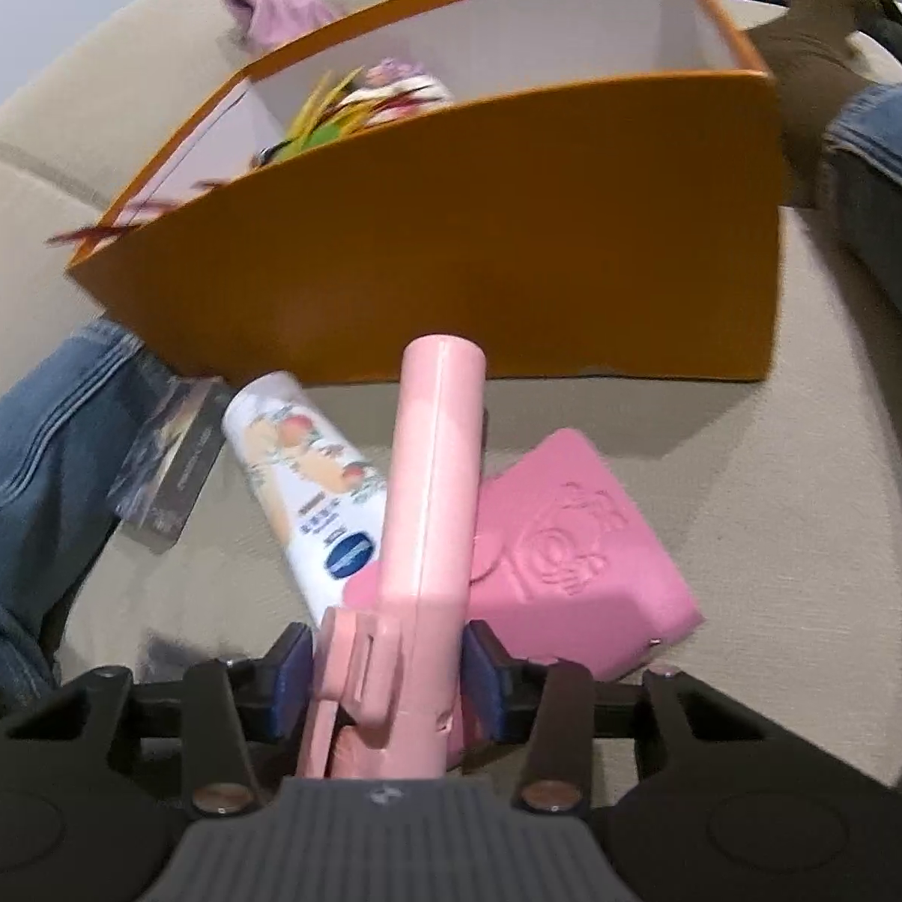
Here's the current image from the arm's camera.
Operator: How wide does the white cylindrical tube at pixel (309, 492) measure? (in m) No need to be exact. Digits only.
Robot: 0.05
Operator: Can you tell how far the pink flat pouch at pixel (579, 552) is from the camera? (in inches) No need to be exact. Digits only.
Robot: 6
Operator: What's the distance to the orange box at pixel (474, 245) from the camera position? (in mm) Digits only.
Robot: 160
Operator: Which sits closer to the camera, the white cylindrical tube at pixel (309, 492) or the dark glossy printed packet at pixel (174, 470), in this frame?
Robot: white cylindrical tube
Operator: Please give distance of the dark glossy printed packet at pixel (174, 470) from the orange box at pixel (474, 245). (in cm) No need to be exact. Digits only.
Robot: 19
